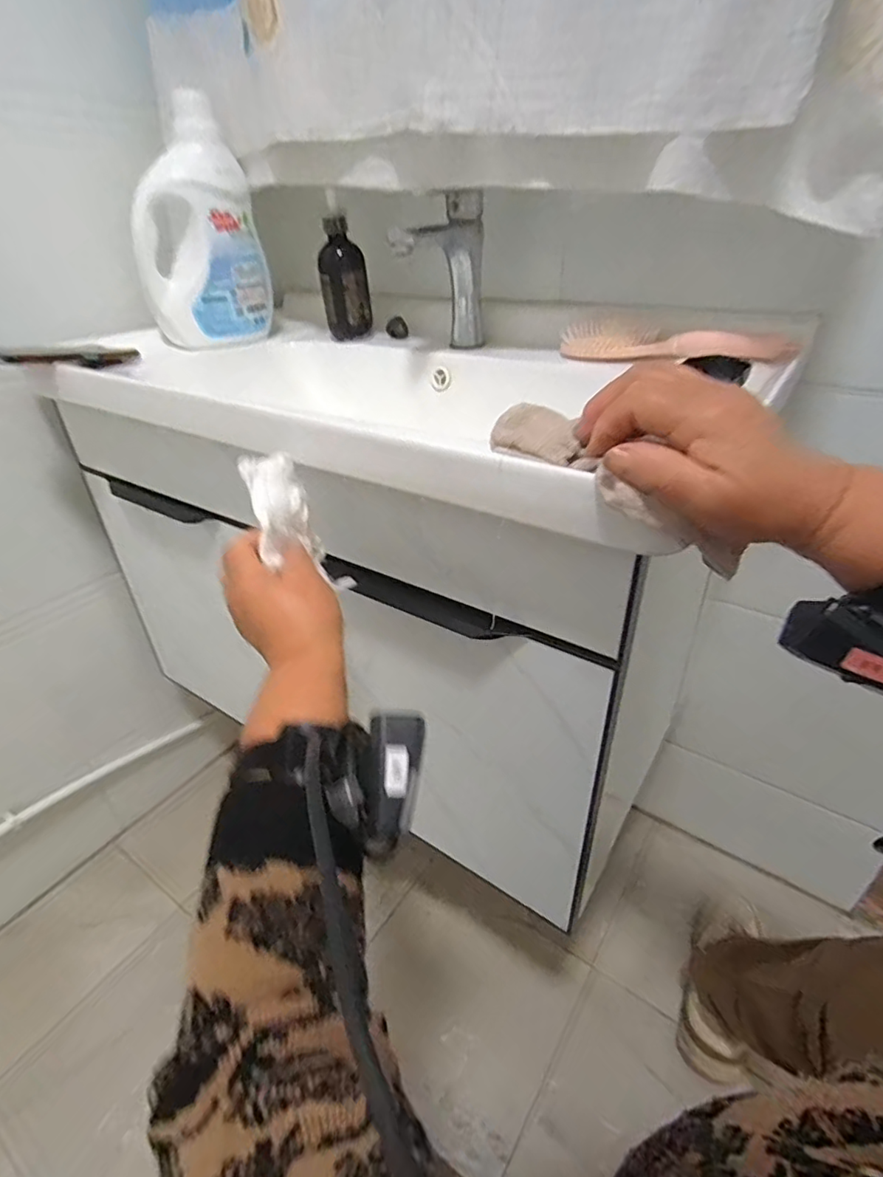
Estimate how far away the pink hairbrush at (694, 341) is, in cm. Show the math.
Edges: (559, 344), (800, 348)
True size across the line of sight ≈ 25.9 cm
Size in pixels = √((800 - 559)² + (348 - 344)²) = 241 px
Focal length ≈ 560 px
Distance = focal length × true size / size in pixels = 560 × 25.9 / 241 = 60.2 cm
